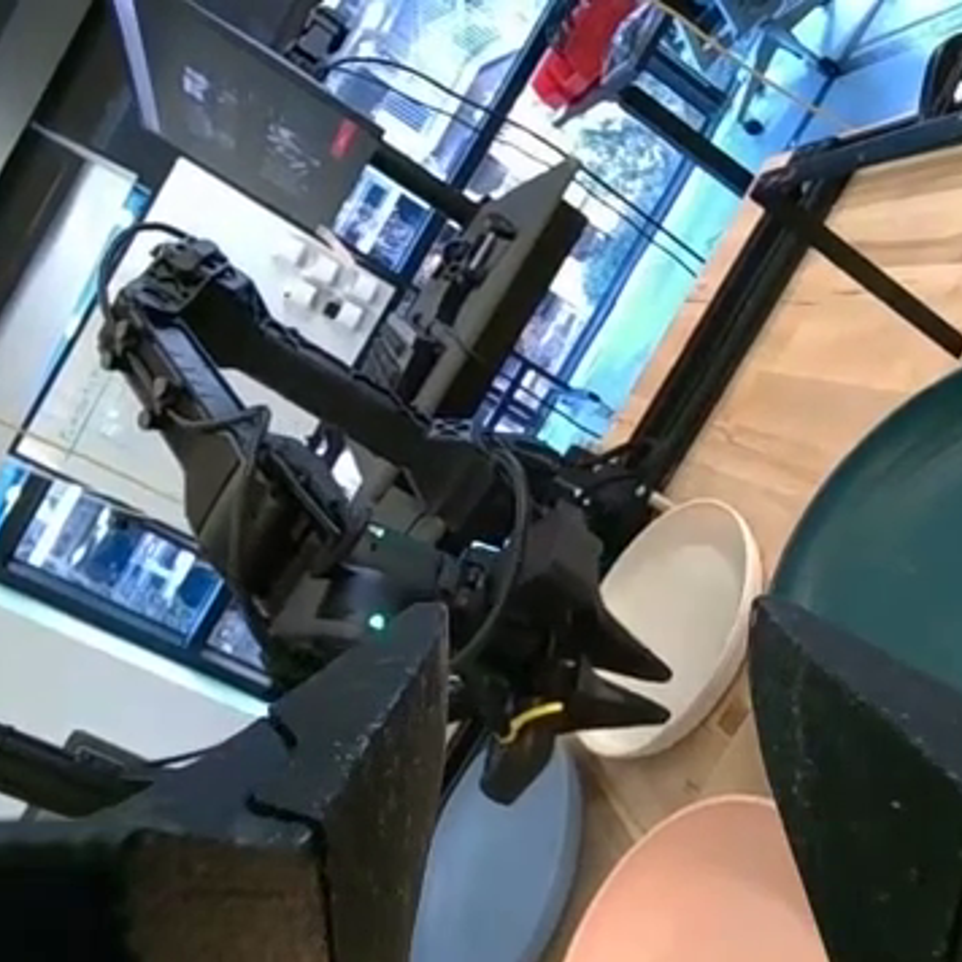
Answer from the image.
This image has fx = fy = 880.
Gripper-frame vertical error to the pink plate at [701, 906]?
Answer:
down by 24.8 centimetres
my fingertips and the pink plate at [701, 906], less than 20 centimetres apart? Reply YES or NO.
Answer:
NO
